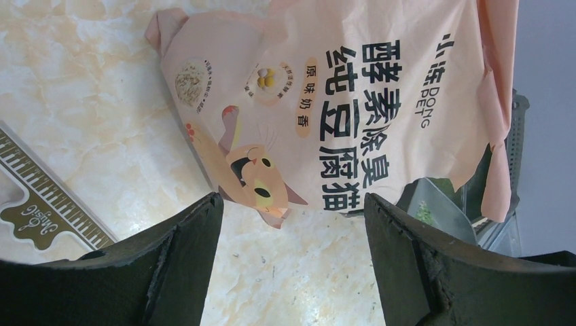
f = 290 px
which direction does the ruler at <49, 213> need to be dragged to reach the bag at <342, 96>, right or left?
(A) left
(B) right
(B)
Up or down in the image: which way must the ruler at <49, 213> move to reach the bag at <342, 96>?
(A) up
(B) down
(A)
